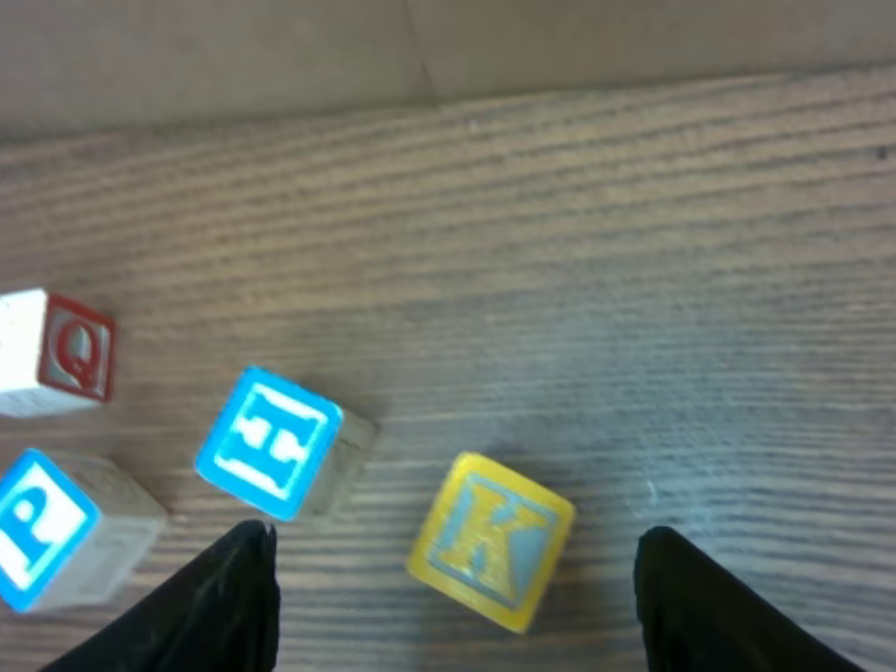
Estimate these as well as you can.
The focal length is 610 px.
**Question:** If the photo is flipped horizontally, on which side of the blue-bordered cube at (286, 448) would the soccer-ball block at (28, 342) appear: right or left?
**Answer:** right

**Question:** After applying np.flipud to the image, which would appear lower, the yellow cube at (499, 521) or the soccer-ball block at (28, 342)?
**Answer:** the soccer-ball block

**Question:** If a robot that mixes up left and right were told to grab the one on the left in this view, which of the yellow cube at (499, 521) or the soccer-ball block at (28, 342) would it grab?
**Answer:** the yellow cube

**Question:** Turn the picture a quarter turn clockwise: would the yellow cube at (499, 521) be below or above the blue-bordered cube at (286, 448)?
**Answer:** below

